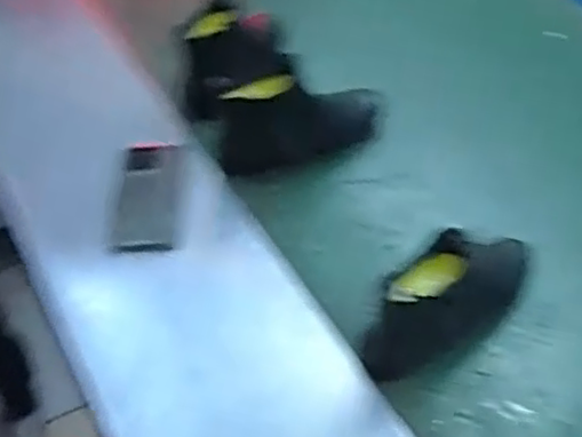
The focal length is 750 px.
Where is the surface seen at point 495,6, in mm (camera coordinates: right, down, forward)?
(369, -376, 1369)

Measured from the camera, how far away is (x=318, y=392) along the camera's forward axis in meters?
0.68

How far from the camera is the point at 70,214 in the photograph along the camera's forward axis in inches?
35.71

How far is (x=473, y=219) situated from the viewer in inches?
36.76

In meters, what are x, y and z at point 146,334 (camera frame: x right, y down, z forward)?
(-0.139, 0.115, 0.732)

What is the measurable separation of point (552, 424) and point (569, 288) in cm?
19.0

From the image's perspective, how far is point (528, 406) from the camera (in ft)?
2.37

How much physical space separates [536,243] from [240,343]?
1.287 feet

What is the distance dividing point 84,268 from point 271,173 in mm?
291

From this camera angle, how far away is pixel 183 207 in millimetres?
881

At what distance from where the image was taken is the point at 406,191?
3.253ft

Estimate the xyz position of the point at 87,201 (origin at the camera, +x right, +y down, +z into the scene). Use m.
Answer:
(-0.259, -0.018, 0.983)

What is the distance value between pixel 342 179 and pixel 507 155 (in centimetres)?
23.4

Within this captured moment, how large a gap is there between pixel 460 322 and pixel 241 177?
35.6cm

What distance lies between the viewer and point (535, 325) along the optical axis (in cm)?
79.6

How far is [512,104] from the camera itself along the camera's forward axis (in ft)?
3.69

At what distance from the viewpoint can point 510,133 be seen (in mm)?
1075
